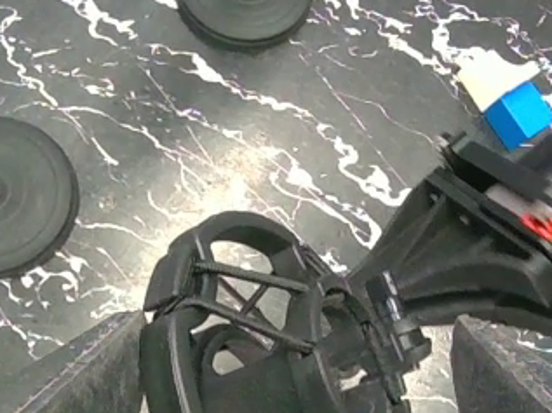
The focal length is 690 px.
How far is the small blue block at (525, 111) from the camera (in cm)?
51.8
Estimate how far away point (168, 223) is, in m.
0.493
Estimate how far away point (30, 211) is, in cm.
46.1
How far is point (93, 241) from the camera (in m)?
0.481
